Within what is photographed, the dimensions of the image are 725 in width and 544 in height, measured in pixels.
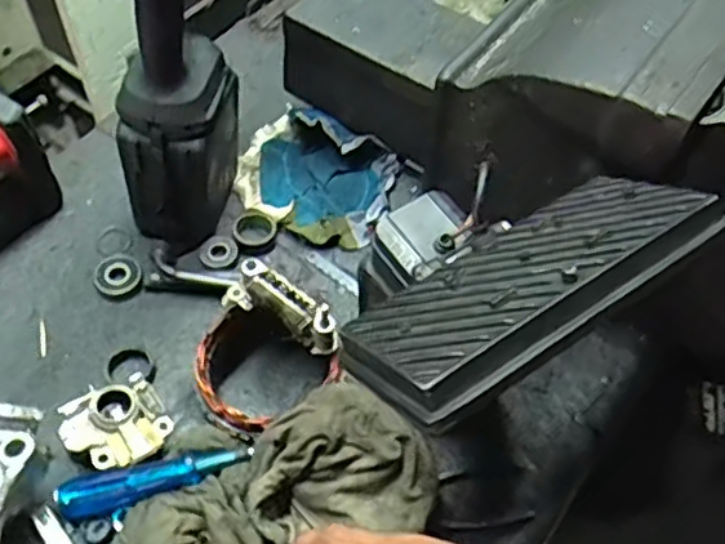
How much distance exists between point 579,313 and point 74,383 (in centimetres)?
43.1

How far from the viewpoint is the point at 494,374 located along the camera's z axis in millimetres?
378

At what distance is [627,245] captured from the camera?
0.415 meters

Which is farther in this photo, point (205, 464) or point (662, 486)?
point (662, 486)

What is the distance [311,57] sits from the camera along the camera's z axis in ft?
2.344

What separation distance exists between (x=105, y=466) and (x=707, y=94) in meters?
0.488

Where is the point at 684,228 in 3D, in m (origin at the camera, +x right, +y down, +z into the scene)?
(0.180, -0.024, 0.429)

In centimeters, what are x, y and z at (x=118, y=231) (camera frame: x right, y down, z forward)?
(-23.3, -3.9, 72.9)

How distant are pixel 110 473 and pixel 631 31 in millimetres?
485

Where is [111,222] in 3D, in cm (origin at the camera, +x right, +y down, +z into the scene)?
(-24.1, -4.8, 73.6)

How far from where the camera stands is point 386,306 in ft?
1.447

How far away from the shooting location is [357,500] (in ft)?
1.796

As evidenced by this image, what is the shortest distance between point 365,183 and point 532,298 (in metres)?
0.389

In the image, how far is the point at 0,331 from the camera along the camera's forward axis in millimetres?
663

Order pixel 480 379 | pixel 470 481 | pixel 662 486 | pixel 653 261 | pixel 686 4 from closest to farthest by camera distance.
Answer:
pixel 480 379
pixel 653 261
pixel 686 4
pixel 470 481
pixel 662 486

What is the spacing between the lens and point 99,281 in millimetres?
686

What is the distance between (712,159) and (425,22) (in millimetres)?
275

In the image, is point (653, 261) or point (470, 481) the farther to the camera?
point (470, 481)

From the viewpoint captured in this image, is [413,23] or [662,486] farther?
[662,486]

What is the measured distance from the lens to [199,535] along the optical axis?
1.787 feet

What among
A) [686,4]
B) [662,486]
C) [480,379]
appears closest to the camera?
[480,379]

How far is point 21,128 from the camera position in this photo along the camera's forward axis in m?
0.632

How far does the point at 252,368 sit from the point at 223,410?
0.281 ft
